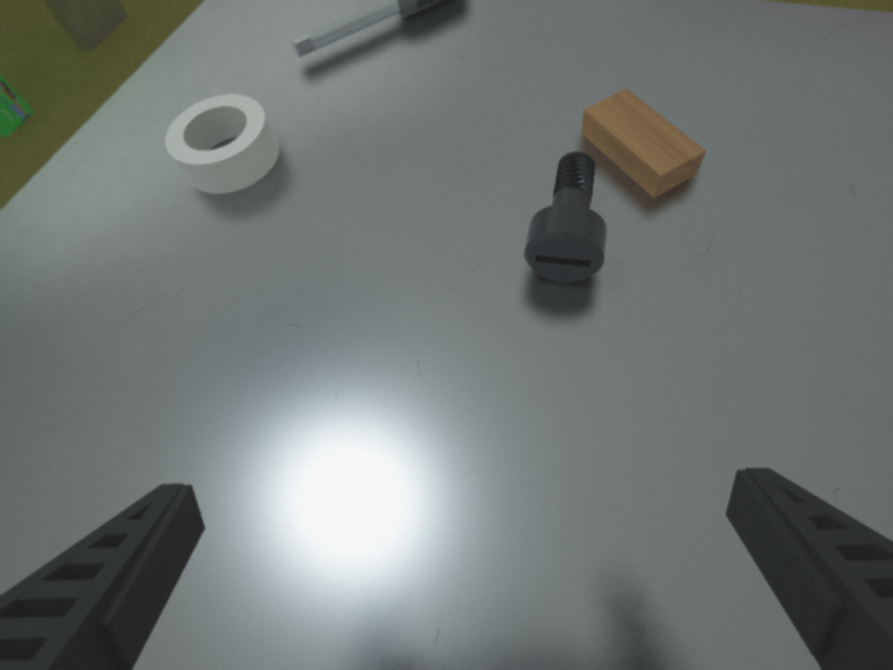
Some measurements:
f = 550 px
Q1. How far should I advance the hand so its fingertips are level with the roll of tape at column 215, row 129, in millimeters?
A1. Approx. 224 mm.

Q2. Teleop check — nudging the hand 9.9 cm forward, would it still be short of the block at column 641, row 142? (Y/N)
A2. Y.

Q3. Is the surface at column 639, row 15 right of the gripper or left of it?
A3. Right.

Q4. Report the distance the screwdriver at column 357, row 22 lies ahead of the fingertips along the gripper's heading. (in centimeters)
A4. Approx. 28.3 cm.

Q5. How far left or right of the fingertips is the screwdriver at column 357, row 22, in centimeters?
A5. Left 5.4 cm.

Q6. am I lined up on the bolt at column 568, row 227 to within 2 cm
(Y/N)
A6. N.

